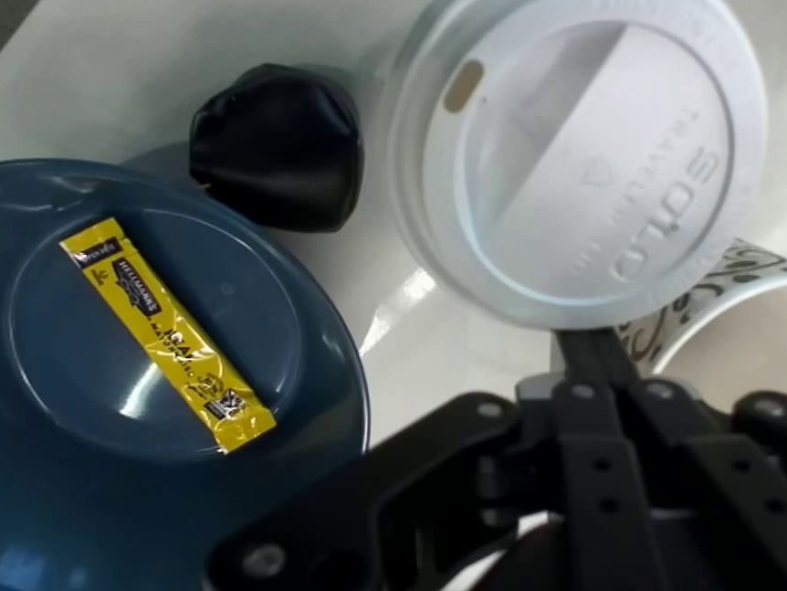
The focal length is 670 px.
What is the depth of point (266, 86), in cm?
21.0
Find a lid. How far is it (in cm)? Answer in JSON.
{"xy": [576, 95], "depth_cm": 13.8}
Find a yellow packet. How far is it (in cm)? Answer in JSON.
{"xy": [199, 371], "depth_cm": 27.0}
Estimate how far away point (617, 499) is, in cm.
9.1
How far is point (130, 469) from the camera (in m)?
0.287
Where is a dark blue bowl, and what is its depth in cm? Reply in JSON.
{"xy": [61, 490], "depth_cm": 26.9}
